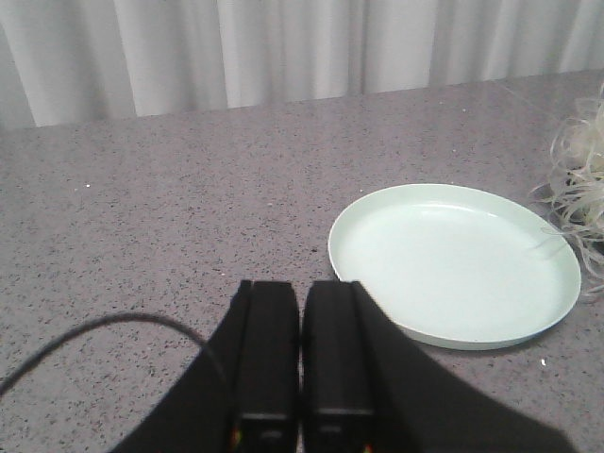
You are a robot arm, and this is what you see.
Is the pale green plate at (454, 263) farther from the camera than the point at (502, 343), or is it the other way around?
pale green plate at (454, 263)

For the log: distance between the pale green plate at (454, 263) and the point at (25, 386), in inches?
12.4

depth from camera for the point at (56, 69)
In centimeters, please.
60.5

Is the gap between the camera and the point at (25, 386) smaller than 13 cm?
Nope

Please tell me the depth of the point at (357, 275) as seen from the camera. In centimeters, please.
36.5

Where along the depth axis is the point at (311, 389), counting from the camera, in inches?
3.2

